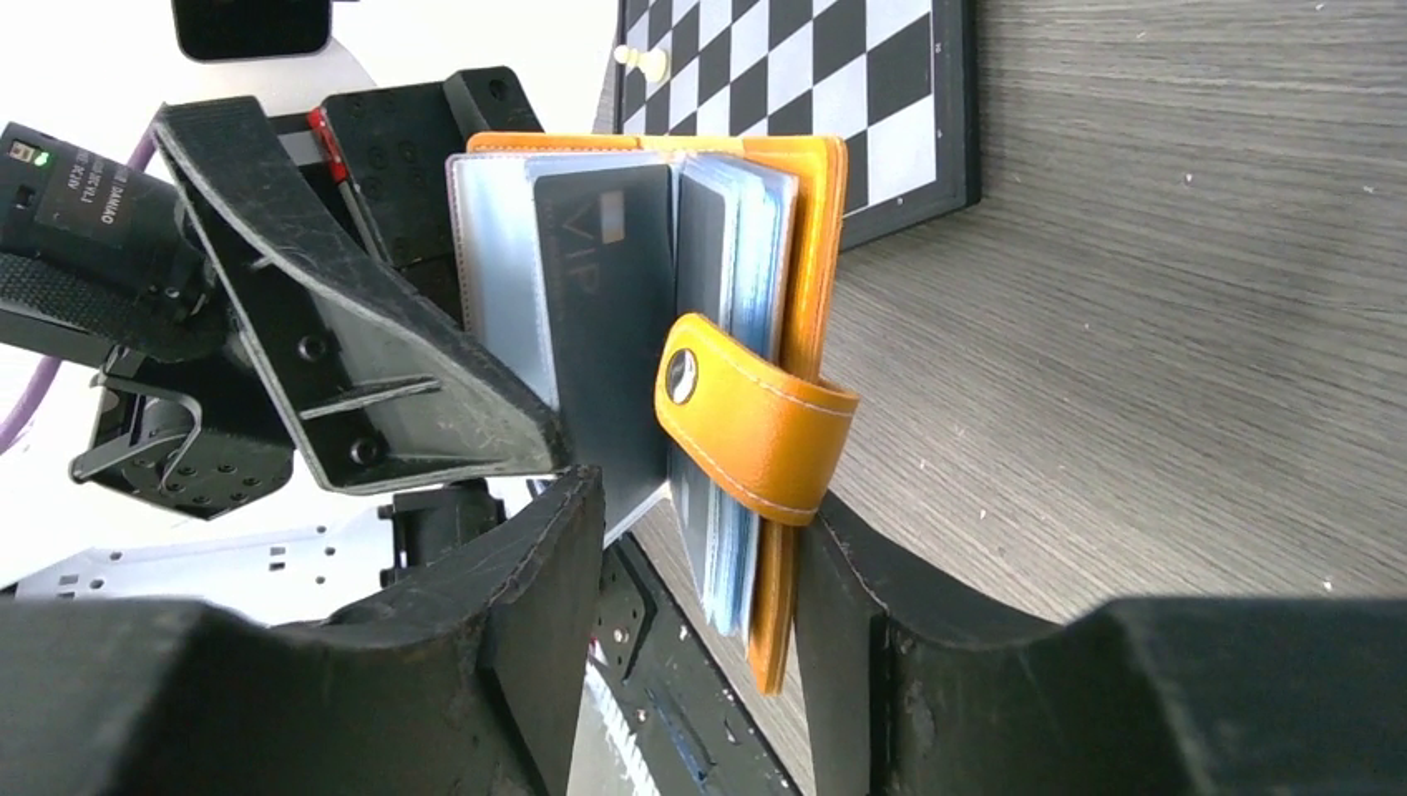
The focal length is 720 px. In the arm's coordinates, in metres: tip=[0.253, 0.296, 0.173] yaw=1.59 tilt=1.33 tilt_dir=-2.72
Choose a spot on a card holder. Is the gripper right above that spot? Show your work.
Card holder: at (808, 156)
Where the gripper would land: (696, 481)
Error right in the picture ≈ 0.050 m
Error up in the picture ≈ 0.046 m
Picture right, in the arm's axes = (cos(yaw), sin(yaw)) = (cos(1.59), sin(1.59)) = (-0.019, 1.000)
Picture up, in the arm's axes = (-sin(yaw), cos(yaw)) = (-1.000, -0.019)
Move = error right × picture right + error up × picture up = 0.050 × (-0.019, 1.000) + 0.046 × (-1.000, -0.019) = (-0.047, 0.049) m
New position = tip + move = (0.253, 0.296) + (-0.047, 0.049) = (0.206, 0.345) m
Length of the move = √((-0.047)² + 0.049²) = 0.068 m
Lined up (within 0.02 m)? 0.068 ≥ 0.02, so no
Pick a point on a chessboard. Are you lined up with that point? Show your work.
Chessboard: at (851, 70)
Where the gripper would land: (696, 481)
Error right in the picture ≈ -0.076 m, ignoring height (the point only appears right of the landing spot because of the viewpoint)
Error up in the picture ≈ 0.199 m
Picture right, in the arm's axes = (cos(yaw), sin(yaw)) = (cos(1.59), sin(1.59)) = (-0.019, 1.000)
Picture up, in the arm's axes = (-sin(yaw), cos(yaw)) = (-1.000, -0.019)
Move = error right × picture right + error up × picture up = -0.076 × (-0.019, 1.000) + 0.199 × (-1.000, -0.019) = (-0.198, -0.080) m
New position = tip + move = (0.253, 0.296) + (-0.198, -0.080) = (0.055, 0.216) m
Length of the move = √((-0.198)² + (-0.080)²) = 0.214 m
Lined up (within 0.02 m)? 0.214 ≥ 0.02, so no
